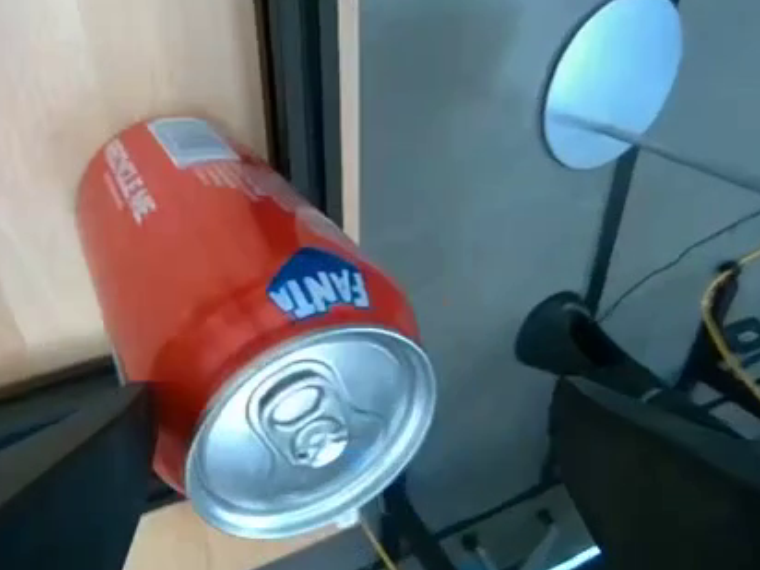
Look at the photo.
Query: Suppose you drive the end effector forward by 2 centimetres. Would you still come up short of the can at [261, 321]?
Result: no
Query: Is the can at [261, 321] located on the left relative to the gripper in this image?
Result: yes
